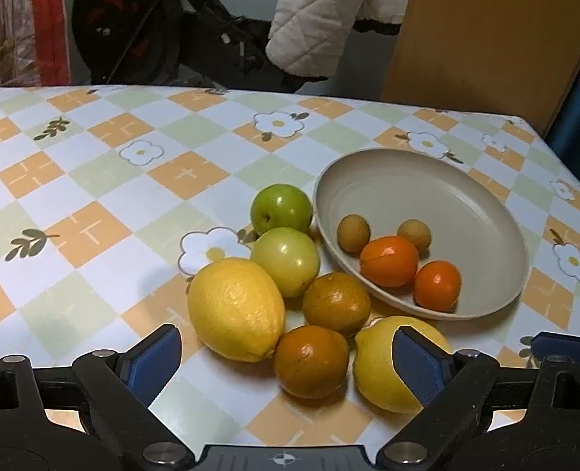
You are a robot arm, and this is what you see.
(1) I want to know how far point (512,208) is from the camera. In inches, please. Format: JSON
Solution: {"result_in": 16.2}
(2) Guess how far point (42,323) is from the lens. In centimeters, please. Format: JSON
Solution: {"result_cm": 24.0}
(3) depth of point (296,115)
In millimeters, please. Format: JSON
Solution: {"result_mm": 471}
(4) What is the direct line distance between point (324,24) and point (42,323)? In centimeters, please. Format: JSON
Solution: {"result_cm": 74.3}
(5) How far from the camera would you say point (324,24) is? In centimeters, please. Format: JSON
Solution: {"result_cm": 75.1}
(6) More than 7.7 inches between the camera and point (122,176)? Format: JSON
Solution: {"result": true}
